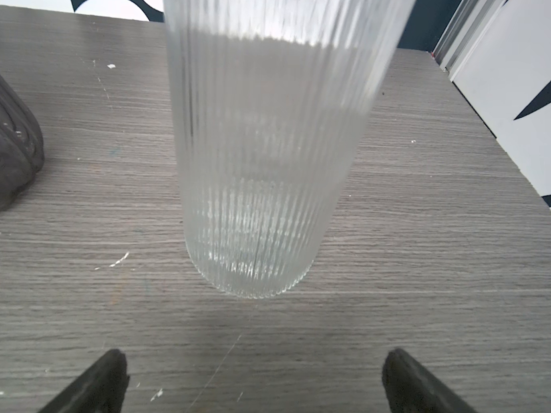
I want to know how far the spot at (542, 35) is from the camera. (Unit: cm) Answer: 31.7 centimeters
Distance of the spot at (451, 250) from camera < 10 centimeters? Return a boolean. Answer: false
Which is closer to the camera if you compare the spot at (88, 175) and the spot at (505, 37)? Answer: the spot at (88, 175)
Measure the spot at (120, 377) to the spot at (313, 35), straight line. (Unit: cm) Answer: 10.4 centimeters
how much further is the spot at (453, 363) than the spot at (120, 377) from the cam
(Unit: cm) Answer: 7.6 centimeters
The spot at (451, 250) from the spot at (453, 363), distance (cm)? Answer: 7.4 centimeters
Report the point-to-point distance between the spot at (88, 175) and the spot at (505, 37). (Unit: cm) Answer: 49.0 centimeters
Estimate depth: the spot at (313, 35). (Unit: cm) Answer: 7.2 centimeters
